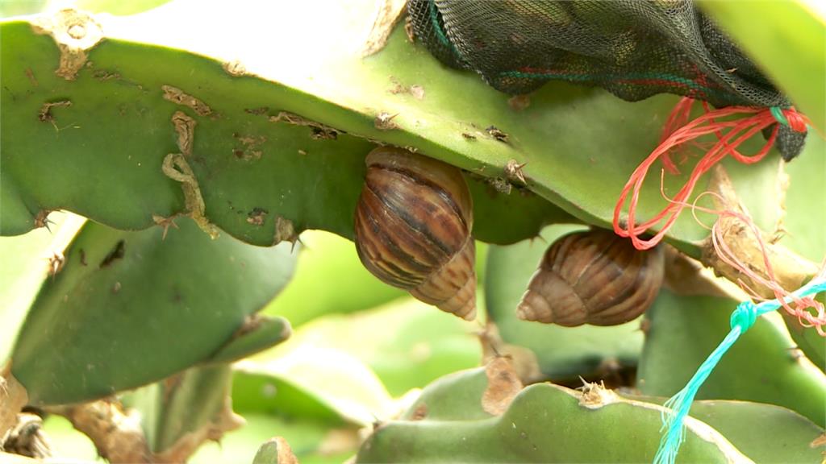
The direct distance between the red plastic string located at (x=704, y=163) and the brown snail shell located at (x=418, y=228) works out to 10.2 cm.
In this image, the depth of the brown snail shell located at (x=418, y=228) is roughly 51.0 cm.
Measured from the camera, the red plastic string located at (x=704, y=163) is 53.2 cm away.
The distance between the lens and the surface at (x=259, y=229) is 51.3 cm.
